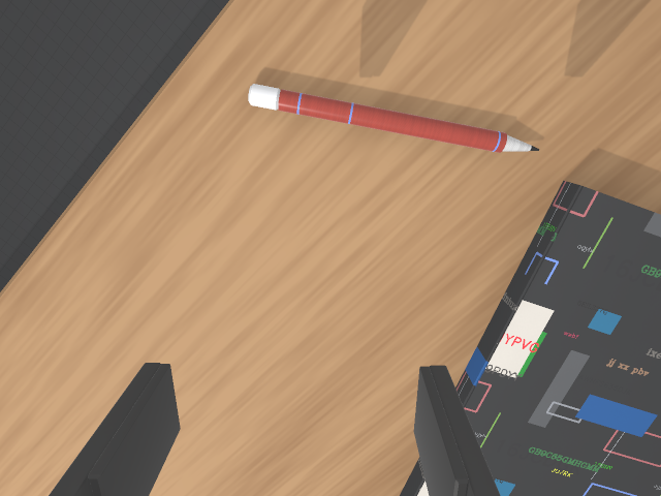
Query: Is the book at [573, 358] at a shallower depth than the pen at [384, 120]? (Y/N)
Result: N
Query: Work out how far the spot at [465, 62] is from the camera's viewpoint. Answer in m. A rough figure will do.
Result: 0.17
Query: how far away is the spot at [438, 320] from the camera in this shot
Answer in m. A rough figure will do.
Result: 0.20
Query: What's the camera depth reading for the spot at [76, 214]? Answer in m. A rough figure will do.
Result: 0.19
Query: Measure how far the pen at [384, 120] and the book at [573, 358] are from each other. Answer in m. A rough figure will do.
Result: 0.14
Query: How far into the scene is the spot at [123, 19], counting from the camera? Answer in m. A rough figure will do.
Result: 0.91
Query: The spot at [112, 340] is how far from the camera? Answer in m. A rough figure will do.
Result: 0.21
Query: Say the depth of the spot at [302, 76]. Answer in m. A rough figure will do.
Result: 0.17
